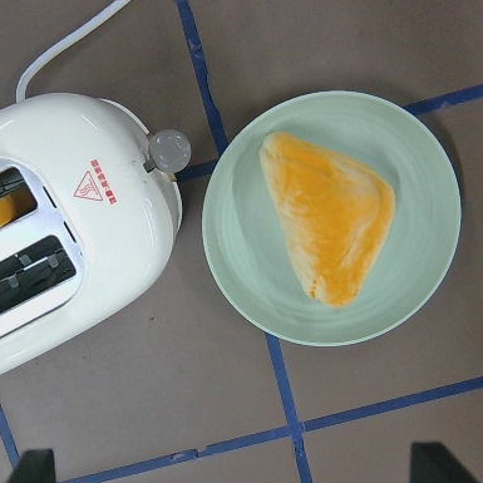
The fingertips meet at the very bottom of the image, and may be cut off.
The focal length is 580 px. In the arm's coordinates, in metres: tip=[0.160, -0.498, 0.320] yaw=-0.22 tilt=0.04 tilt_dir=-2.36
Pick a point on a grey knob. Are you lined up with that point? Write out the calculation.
Grey knob: pixel (171, 147)
Going straight down, the gripper lands at: (211, 272)
Offset right in the picture ≈ -0.024 m
Offset up in the picture ≈ 0.093 m
Picture right, in the arm's axes = (cos(yaw), sin(yaw)) = (cos(-0.22), sin(-0.22)) = (0.976, -0.218)
Picture up, in the arm's axes = (-sin(yaw), cos(yaw)) = (0.218, 0.976)
Move = offset right × picture right + offset up × picture up = -0.024 × (0.976, -0.218) + 0.093 × (0.218, 0.976) = (-0.003, 0.096) m
Target = tip + move = (0.160, -0.498) + (-0.003, 0.096) = (0.157, -0.402) m
Length of the move = √((-0.003)² + 0.096²) = 0.096 m
Lined up (within 0.02 m)? 0.096 ≥ 0.02, so no
